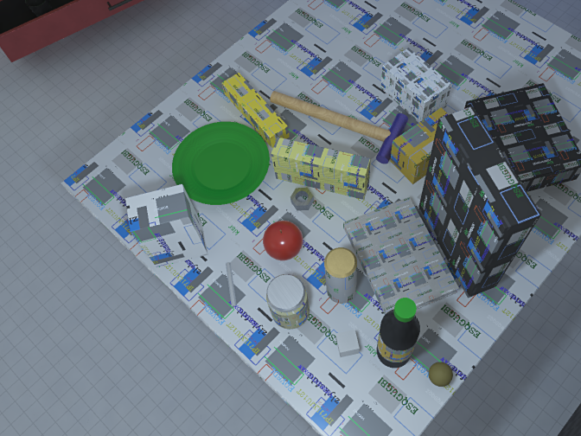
> Order the spot at pixel <573, 368> and the ball at <440, 374> by distance to the camera: which is closest?
ball at <440, 374>
> From the camera, how far is the box at <166, 226>? Answer in mm. Just the number.
1013
> Does the camera see the spot at pixel <19, 283> at a greater distance than the spot at pixel <152, 237>? Answer yes or no.
yes
> The cube at <347, 343> — depth? Answer in mm. Just the number.
1012
